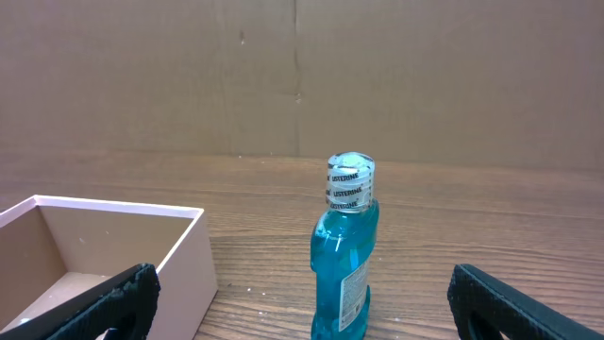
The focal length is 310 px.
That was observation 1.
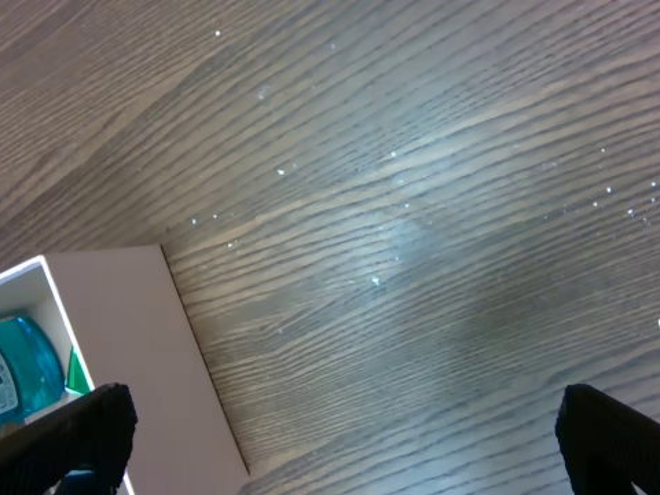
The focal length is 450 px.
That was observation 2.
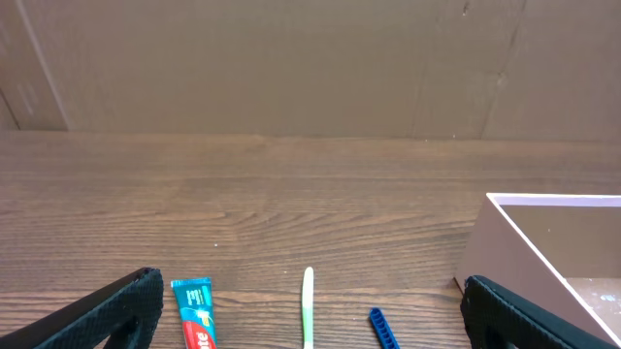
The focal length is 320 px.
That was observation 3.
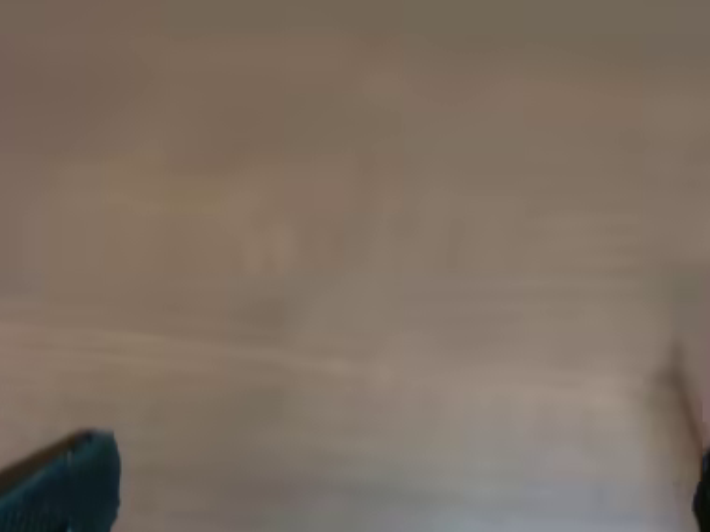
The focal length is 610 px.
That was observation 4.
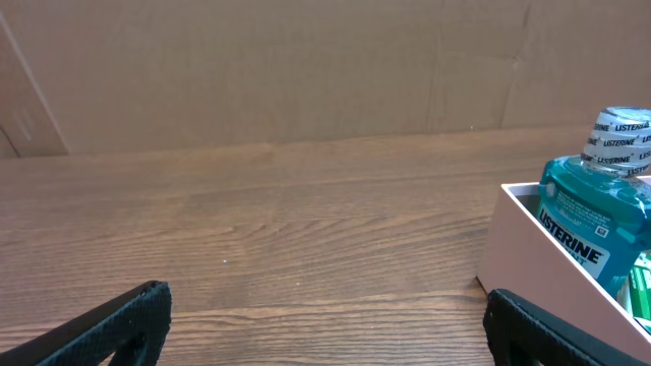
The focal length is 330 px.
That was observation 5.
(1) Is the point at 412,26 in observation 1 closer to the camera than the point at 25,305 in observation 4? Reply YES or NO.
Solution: NO
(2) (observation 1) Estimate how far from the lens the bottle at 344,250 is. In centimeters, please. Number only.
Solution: 19.7
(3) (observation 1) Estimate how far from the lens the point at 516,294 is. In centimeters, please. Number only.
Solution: 7.1
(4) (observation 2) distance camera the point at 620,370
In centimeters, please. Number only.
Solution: 26.3
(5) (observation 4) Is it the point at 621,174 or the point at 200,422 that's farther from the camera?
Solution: point at 621,174
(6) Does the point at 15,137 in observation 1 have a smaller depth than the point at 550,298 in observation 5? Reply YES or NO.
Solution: NO
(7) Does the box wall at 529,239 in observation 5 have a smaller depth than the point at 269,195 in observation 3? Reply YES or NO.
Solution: YES
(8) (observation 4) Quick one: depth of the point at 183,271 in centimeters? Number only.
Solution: 35.5
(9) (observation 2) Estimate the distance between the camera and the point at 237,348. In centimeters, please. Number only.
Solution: 32.8
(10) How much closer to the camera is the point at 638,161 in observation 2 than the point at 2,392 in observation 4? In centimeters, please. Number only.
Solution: 4.4
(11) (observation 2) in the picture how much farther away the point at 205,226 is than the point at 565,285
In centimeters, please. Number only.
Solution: 6.1
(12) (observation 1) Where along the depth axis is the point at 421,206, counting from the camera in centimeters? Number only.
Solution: 46.7
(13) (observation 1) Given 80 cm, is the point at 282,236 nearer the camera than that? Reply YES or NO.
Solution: YES
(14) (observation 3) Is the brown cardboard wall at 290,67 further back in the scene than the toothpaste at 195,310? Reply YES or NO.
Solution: YES
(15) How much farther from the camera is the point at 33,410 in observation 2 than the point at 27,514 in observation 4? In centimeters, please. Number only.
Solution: 26.8
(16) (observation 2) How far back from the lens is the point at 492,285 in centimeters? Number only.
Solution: 27.9
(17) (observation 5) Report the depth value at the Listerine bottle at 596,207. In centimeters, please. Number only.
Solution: 20.0
